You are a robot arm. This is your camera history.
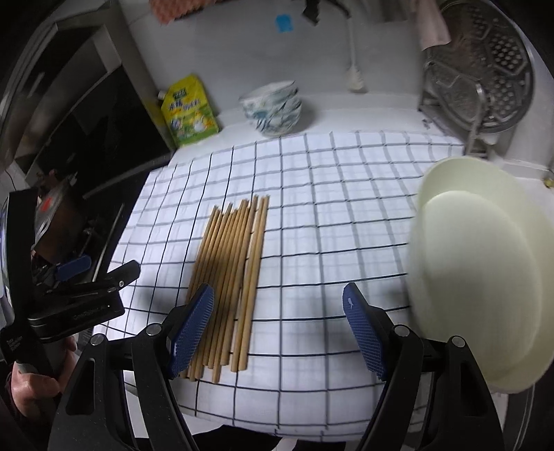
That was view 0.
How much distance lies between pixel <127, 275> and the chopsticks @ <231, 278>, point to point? approx. 12.6cm
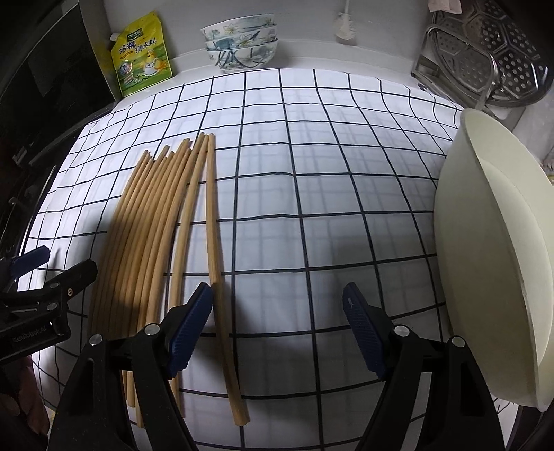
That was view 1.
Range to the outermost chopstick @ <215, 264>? approx. 13.2cm
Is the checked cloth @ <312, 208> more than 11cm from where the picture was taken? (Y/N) Y
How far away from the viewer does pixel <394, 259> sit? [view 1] approx. 13.2cm
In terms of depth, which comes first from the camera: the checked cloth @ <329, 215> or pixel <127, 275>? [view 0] pixel <127, 275>
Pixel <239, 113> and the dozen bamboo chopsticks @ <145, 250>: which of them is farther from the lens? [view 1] pixel <239, 113>
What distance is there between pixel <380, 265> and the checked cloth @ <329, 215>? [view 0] approx. 9.4cm
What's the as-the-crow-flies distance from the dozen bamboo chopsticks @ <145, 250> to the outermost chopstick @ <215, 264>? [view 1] approx. 5.7cm
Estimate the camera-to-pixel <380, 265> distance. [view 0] approx. 22.4cm
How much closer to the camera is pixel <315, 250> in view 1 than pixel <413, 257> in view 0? 2.8cm
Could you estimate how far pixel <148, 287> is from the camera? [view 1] approx. 12.2cm
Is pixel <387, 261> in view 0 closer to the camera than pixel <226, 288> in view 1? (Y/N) N
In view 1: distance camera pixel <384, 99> approx. 22.2cm
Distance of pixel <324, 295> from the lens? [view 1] approx. 12.4cm
